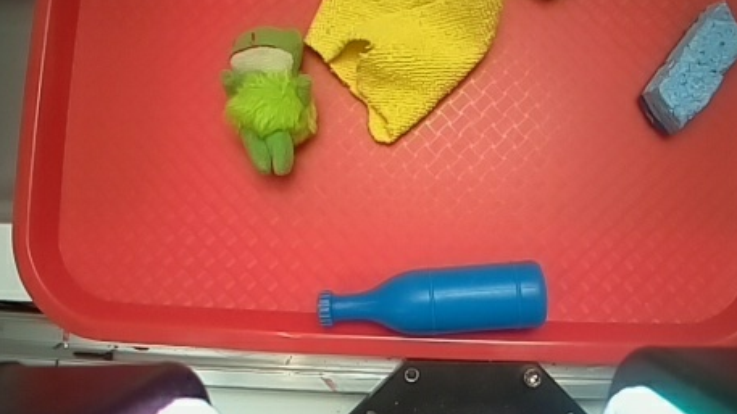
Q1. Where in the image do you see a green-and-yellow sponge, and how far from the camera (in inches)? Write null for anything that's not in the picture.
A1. null

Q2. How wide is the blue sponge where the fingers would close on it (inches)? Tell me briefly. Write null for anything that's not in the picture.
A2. That'd be about 1.2 in.

